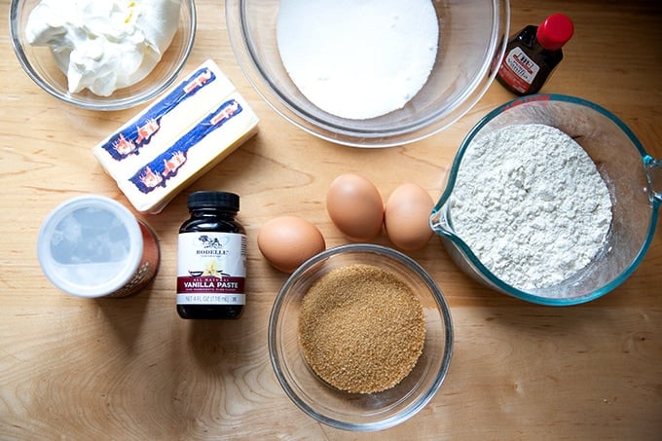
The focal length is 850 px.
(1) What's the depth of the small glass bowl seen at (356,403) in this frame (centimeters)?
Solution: around 69.0 centimeters
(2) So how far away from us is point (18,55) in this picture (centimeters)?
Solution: around 68.9 centimeters
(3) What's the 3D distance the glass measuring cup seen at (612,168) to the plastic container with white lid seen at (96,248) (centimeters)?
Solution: around 41.0 centimeters
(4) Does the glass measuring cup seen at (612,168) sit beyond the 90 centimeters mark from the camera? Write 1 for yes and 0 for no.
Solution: 0
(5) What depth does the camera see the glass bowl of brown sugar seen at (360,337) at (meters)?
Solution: around 0.670 meters
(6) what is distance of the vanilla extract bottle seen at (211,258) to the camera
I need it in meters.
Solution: around 0.652 meters
